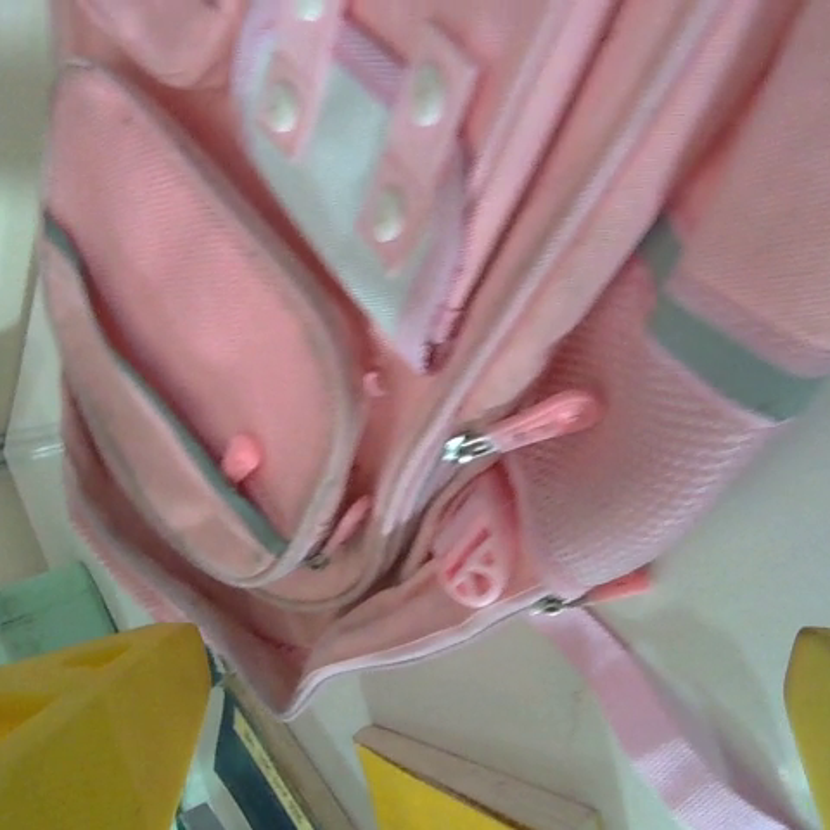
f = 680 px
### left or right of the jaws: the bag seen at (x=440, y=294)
It's left for the bag seen at (x=440, y=294).

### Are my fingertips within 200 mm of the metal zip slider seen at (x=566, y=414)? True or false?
True.

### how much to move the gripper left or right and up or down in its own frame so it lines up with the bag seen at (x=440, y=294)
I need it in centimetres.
It's 1.4 cm left and 2.3 cm up.

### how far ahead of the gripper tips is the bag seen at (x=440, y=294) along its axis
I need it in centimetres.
9.6 cm forward.

